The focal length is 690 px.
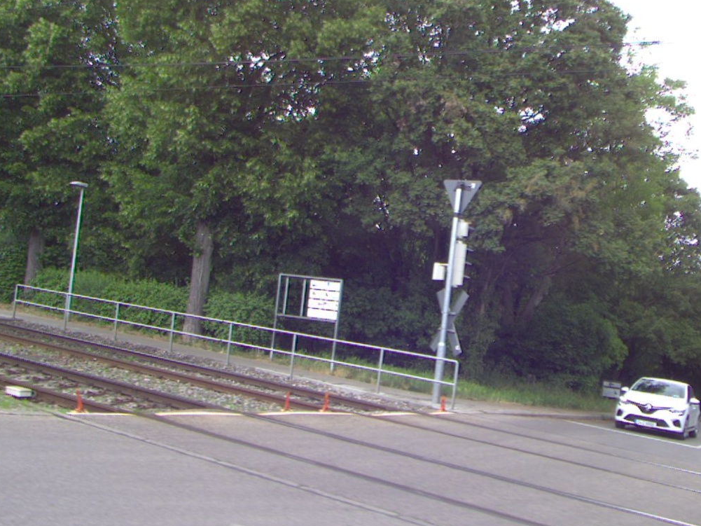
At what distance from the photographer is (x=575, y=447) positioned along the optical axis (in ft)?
34.0

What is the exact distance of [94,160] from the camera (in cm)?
2373

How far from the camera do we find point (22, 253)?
2509 cm

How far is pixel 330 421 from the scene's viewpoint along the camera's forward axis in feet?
32.0

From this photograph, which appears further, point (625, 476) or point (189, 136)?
point (189, 136)

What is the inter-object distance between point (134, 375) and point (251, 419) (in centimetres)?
519

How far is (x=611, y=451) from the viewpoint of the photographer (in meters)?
10.4

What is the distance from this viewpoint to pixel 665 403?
52.3 feet

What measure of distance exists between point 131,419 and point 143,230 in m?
14.8

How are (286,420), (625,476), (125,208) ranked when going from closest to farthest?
(625,476)
(286,420)
(125,208)

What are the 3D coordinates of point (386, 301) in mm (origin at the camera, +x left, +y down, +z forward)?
(-1131, 1133, 20936)

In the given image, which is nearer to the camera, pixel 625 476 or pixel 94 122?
pixel 625 476

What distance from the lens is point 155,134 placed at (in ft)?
64.6

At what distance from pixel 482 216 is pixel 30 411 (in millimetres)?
11312

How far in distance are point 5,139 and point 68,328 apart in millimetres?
7624

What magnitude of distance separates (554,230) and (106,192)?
47.5ft

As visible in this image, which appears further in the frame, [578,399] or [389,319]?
[578,399]

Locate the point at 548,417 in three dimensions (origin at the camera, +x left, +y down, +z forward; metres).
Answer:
(-4.58, 3.42, 15.33)

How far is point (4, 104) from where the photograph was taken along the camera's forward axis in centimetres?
2393

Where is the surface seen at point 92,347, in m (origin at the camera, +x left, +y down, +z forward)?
(6.07, 1.96, 17.14)

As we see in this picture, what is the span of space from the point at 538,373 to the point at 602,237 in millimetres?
11333

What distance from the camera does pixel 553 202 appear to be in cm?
1656

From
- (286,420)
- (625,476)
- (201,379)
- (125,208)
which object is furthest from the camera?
(125,208)
